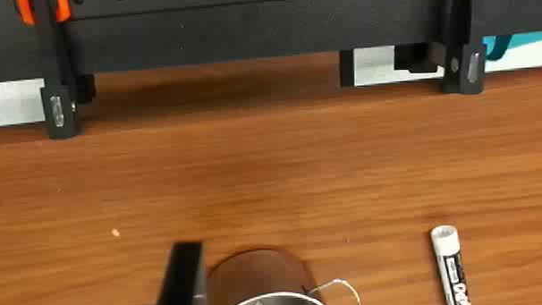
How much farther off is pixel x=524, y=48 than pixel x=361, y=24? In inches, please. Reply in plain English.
That's about 29.7 inches.
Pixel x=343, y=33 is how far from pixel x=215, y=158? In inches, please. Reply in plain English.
They're about 4.8 inches apart.
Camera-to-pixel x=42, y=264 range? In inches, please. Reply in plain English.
17.9 inches, roughly.
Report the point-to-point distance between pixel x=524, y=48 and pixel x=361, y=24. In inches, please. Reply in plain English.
The distance is about 33.9 inches.
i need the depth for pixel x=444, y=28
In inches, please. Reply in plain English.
Maybe 17.7 inches.
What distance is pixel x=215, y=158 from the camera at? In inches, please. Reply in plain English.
Close to 17.7 inches.
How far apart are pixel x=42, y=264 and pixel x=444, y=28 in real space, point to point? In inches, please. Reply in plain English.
12.6 inches or so.
